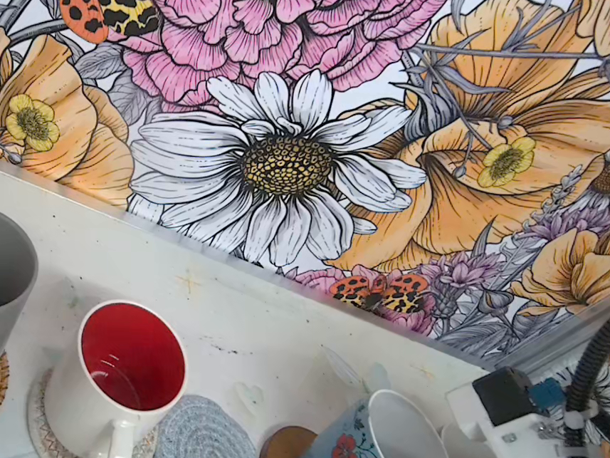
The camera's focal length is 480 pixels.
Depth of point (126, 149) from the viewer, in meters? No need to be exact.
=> Point (126, 149) sits about 0.52 m away.
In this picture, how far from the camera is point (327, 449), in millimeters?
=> Depth: 401 mm.
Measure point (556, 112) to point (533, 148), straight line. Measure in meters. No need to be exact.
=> ~0.04 m
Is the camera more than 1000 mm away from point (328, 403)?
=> No
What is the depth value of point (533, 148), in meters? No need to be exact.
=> About 0.65 m.
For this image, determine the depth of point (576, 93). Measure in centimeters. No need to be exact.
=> That's 62 cm.
